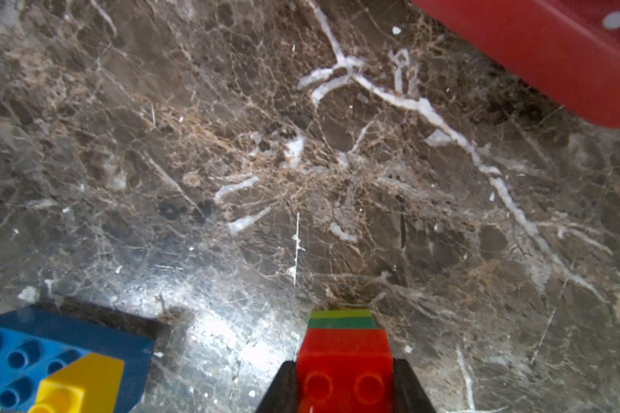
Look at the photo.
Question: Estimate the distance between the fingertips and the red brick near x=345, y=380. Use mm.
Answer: Around 13 millimetres.

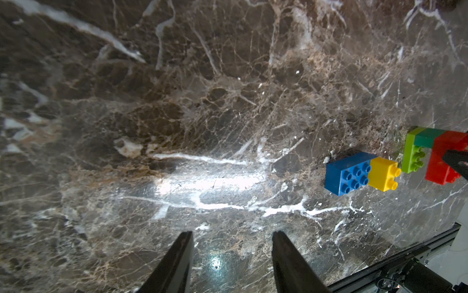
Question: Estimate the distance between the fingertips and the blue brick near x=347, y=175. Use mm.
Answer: Around 153 millimetres.

